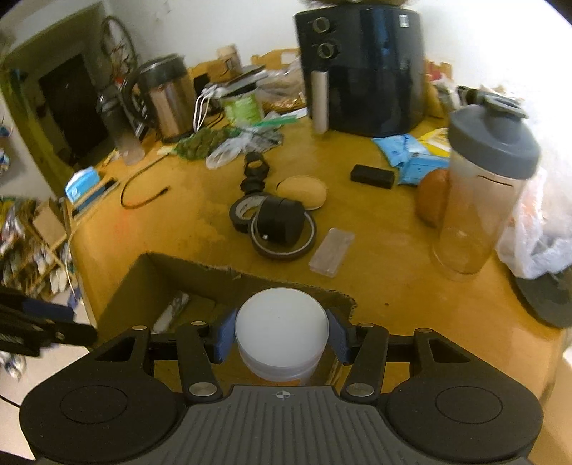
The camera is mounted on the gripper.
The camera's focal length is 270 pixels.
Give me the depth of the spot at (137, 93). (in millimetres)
612 mm
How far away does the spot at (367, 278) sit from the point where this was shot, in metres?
0.291 m
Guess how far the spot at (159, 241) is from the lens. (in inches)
15.9 in
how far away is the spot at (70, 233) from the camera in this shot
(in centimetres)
52.1 cm
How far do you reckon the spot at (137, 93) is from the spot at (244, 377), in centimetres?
80.0 cm
